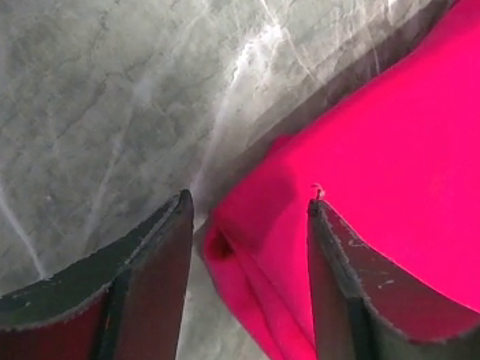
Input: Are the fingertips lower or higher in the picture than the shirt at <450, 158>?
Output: The fingertips are lower in the picture.
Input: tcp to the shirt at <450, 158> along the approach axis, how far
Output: 4.8 cm forward.
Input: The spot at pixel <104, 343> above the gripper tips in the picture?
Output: No.
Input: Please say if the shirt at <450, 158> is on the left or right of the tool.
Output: That's right.
